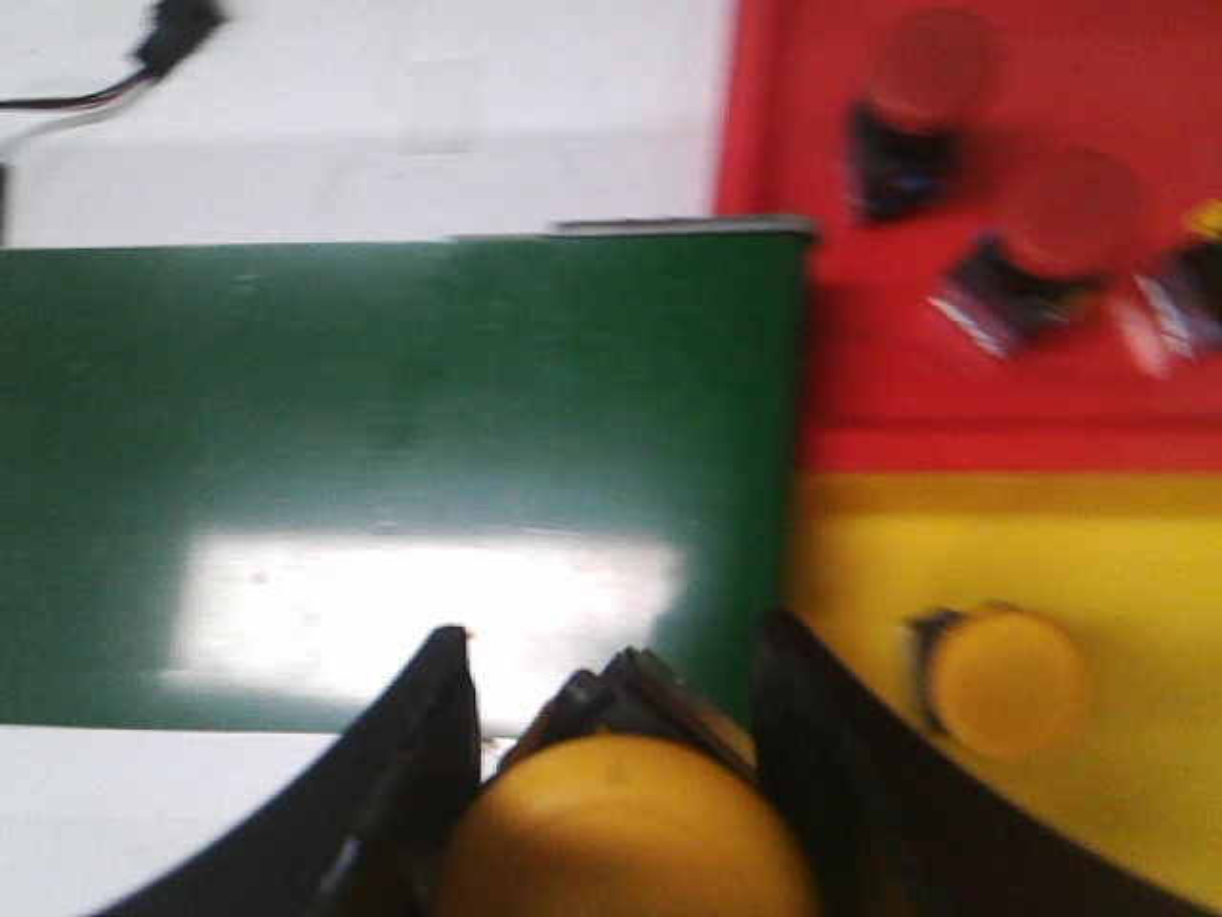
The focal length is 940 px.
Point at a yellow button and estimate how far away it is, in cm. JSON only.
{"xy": [1007, 673], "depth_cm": 23.9}
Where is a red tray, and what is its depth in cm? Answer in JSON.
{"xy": [1117, 77], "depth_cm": 33.9}
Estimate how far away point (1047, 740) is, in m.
0.235
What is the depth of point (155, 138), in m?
0.392
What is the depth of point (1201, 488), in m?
0.289
